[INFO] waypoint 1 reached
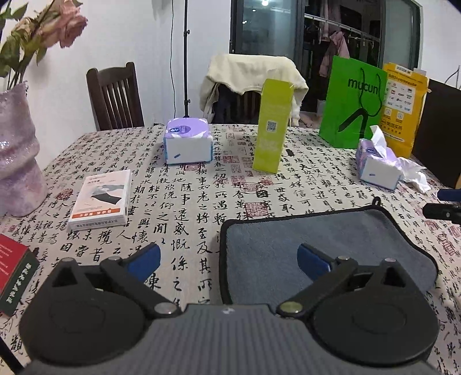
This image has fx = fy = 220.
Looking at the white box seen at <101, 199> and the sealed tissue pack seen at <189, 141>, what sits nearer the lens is the white box.
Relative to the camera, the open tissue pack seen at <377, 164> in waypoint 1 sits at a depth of 39 cm.
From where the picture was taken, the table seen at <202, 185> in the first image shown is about 39 cm away.
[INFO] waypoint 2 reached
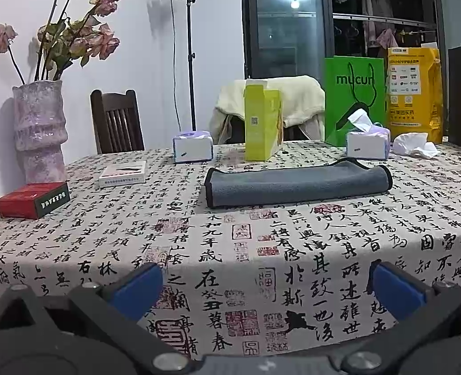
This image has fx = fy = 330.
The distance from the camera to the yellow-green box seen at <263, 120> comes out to 78 cm.
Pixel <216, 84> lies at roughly 228 cm from the camera.
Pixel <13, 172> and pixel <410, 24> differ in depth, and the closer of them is pixel <13, 172>.
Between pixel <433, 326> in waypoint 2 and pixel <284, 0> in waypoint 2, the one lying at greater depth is pixel <284, 0> in waypoint 2.
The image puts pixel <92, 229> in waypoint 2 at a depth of 44 cm.
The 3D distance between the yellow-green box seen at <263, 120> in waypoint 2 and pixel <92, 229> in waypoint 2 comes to 49 cm.
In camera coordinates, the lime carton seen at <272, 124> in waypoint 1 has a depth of 38 cm.
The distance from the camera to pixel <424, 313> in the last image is 7 cm.
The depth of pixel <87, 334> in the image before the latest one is 4 cm.
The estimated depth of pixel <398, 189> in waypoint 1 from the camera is 41 cm.
